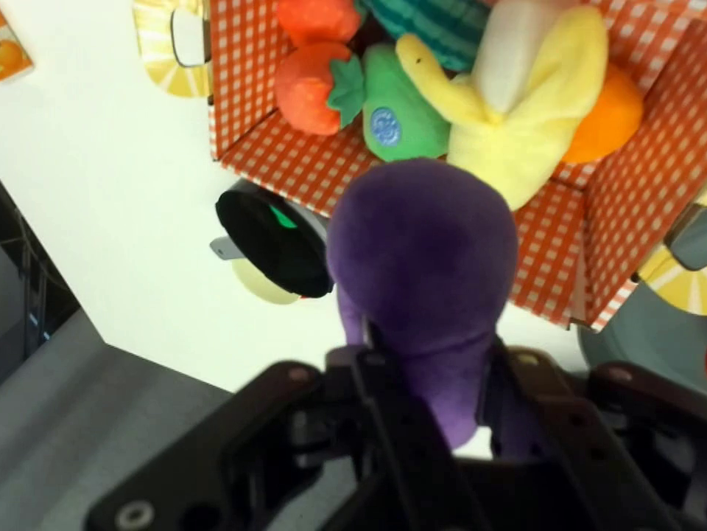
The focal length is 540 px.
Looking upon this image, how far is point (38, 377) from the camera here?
5.053 feet

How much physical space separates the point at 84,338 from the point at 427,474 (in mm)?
1776

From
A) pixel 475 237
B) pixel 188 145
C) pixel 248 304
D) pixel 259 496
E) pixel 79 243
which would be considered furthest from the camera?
pixel 79 243

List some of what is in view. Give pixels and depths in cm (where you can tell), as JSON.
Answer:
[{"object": "orange toy", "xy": [613, 122], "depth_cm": 28.7}, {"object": "purple toy", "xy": [426, 236], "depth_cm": 12.7}, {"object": "striped dark green toy", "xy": [429, 34]}, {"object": "strawberry toy", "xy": [310, 89], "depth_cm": 30.7}, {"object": "peeled banana toy", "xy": [506, 139], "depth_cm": 25.5}]

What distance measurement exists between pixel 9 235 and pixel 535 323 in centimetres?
297.4

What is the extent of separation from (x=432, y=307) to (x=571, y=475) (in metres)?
0.049

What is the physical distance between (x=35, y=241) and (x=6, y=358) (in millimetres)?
725

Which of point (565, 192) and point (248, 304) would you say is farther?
point (248, 304)

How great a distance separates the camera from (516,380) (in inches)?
4.63

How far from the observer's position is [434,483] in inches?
3.19

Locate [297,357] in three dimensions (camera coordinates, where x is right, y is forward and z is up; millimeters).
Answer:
(-73, 699, -119)

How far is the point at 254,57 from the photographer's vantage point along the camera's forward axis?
0.343 m

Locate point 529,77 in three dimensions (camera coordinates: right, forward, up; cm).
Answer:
(7.7, 24.2, 8.2)

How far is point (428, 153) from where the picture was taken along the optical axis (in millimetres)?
335

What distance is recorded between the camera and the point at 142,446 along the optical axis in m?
1.463

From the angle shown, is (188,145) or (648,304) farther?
(188,145)

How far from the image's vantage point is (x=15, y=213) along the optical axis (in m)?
2.609

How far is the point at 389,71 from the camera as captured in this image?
316mm
